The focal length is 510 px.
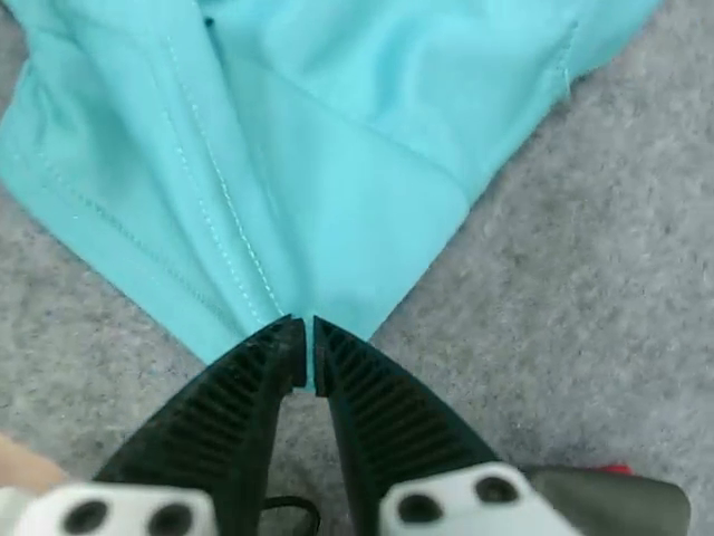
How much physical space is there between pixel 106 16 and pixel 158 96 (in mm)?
25

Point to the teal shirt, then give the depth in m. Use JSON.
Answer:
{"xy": [335, 169], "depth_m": 0.174}

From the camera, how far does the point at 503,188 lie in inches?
8.05

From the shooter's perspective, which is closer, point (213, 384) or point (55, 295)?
point (213, 384)

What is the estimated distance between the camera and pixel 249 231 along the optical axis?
6.59 inches

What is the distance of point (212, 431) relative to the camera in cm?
9.1

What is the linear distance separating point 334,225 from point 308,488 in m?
0.115

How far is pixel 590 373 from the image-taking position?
240 mm

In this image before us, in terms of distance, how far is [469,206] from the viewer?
18.7 centimetres

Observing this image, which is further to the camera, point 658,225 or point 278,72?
point 658,225

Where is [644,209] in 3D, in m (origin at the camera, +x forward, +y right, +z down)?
(0.224, 0.129, -0.023)

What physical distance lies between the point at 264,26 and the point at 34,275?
0.111m

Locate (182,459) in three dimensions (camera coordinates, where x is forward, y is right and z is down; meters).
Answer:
(0.084, -0.028, 0.033)

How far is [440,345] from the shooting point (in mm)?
215

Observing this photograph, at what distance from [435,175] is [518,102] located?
41 millimetres

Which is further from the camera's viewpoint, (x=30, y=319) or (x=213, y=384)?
(x=30, y=319)

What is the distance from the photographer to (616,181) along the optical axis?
0.217m

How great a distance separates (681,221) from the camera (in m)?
0.231
